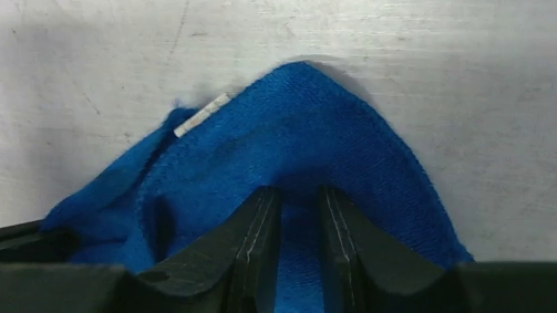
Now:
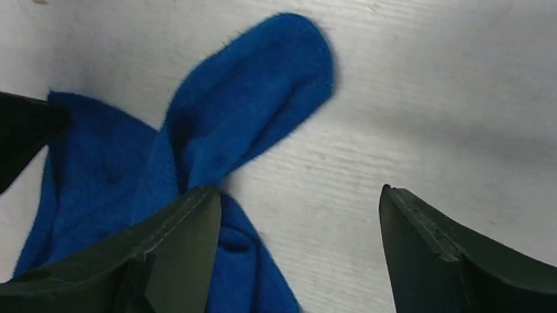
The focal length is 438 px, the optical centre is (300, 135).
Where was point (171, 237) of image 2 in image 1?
on the gripper
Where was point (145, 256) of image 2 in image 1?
on the gripper
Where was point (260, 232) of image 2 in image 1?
hidden
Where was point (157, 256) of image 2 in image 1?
on the gripper
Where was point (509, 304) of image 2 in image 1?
on the gripper
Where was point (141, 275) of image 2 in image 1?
on the gripper
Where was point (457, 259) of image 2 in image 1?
on the gripper
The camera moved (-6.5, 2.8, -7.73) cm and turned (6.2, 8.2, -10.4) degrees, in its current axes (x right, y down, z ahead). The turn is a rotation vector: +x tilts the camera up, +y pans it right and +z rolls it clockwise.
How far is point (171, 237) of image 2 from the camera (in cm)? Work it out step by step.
In image 1: it moves with the camera, so can't triangulate
Depth ~ 9.8 cm
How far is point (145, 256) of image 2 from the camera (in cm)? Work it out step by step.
In image 1: it moves with the camera, so can't triangulate
Depth ~ 8.4 cm
